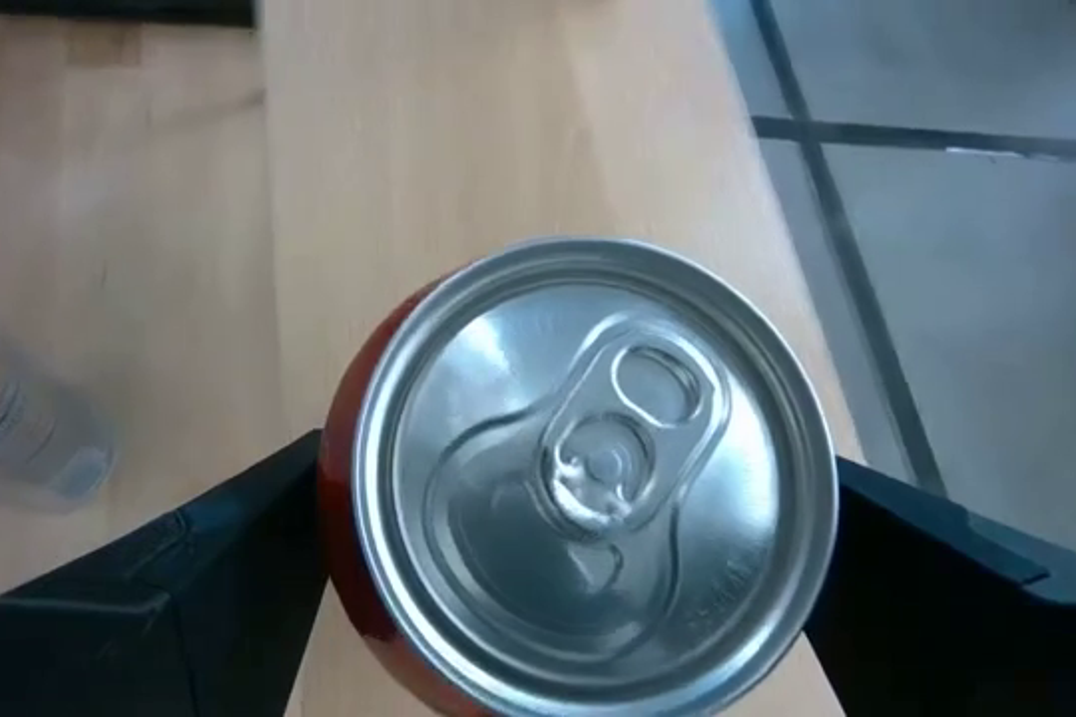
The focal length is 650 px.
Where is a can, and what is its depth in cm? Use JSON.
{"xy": [576, 467], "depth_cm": 8.2}
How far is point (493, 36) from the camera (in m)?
0.26
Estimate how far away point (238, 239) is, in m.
0.35
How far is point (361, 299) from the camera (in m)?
0.21
